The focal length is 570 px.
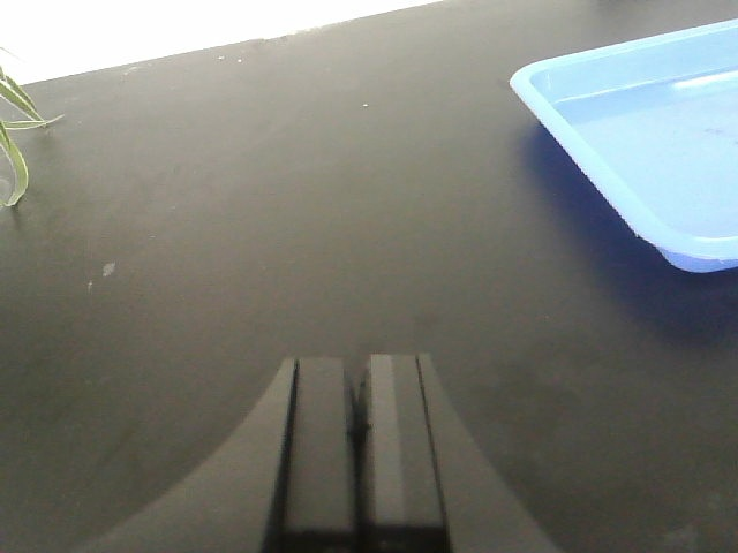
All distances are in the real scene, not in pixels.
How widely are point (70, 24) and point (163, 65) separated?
5.80 inches

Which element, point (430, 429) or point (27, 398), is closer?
point (430, 429)

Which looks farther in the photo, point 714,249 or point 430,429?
point 714,249

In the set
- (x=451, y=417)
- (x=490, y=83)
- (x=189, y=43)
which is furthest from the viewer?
(x=189, y=43)

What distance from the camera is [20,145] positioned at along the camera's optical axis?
0.605m

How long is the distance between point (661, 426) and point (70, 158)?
538 millimetres

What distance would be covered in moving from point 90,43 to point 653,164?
0.727m

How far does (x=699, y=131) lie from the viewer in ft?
1.273

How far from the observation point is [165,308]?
0.343m

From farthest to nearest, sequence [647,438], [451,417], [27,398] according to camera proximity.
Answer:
[27,398]
[647,438]
[451,417]

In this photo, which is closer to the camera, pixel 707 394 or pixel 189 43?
pixel 707 394

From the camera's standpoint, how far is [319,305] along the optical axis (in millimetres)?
319

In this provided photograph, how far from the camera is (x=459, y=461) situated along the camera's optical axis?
8.1 centimetres

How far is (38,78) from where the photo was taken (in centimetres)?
79.5

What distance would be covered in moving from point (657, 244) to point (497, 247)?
8.4 cm

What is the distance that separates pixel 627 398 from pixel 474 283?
0.316ft

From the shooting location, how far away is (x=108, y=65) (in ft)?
2.589

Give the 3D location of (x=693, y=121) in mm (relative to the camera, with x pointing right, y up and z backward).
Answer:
(234, 92, -398)

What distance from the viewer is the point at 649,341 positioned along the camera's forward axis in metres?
0.259

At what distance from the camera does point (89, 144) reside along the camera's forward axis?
0.573 m

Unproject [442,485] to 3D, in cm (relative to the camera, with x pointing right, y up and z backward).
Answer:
(1.1, -3.1, -7.6)

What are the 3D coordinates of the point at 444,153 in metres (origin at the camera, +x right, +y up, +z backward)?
(0.065, 0.075, -0.427)

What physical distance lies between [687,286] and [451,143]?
0.208m
